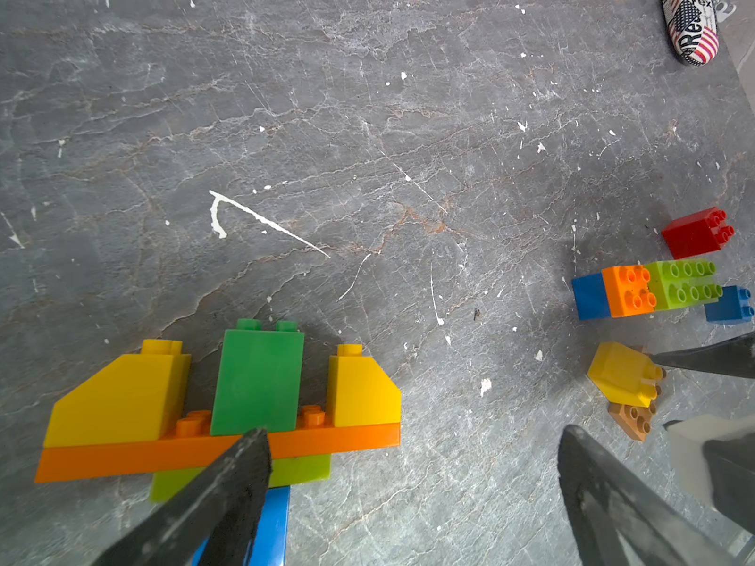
**Question:** Is moving up or moving down in the wrist cam view what aims the gripper at the blue handle brick?
**Answer:** That's a move down.

**Question:** Should the TCP slide left or right to align with the blue handle brick?
**Answer:** Left.

